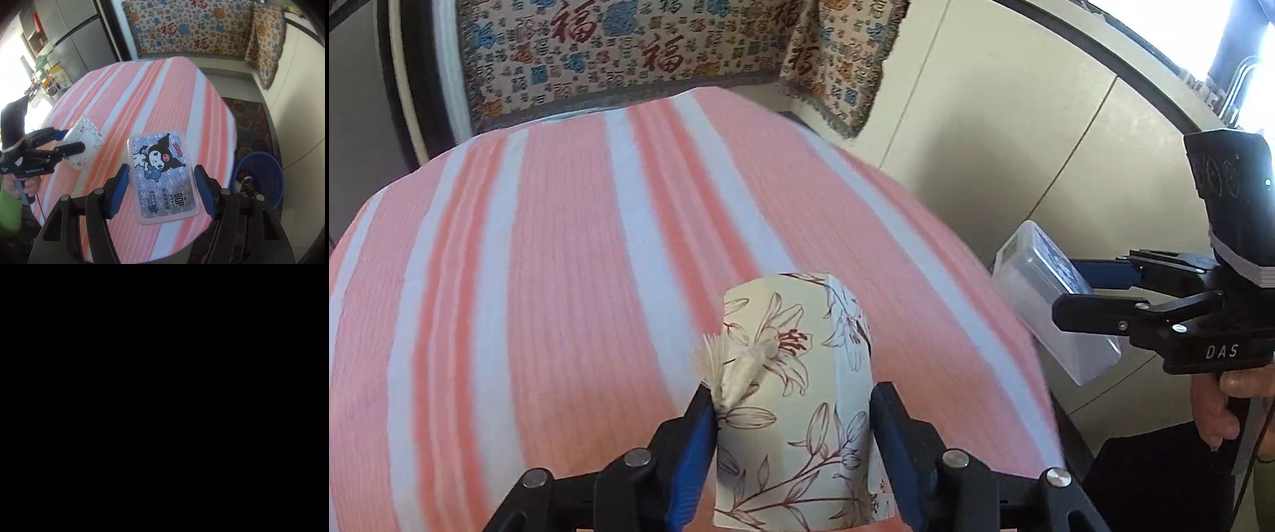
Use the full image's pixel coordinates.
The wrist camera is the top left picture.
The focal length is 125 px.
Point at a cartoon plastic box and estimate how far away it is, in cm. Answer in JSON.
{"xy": [163, 179], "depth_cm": 10.5}
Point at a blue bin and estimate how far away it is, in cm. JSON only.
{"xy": [262, 179], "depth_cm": 42.7}
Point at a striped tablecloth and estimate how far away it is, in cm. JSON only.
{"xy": [142, 97], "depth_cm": 30.0}
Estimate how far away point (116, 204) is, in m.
0.075
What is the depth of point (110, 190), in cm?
7.6
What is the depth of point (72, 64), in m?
1.028
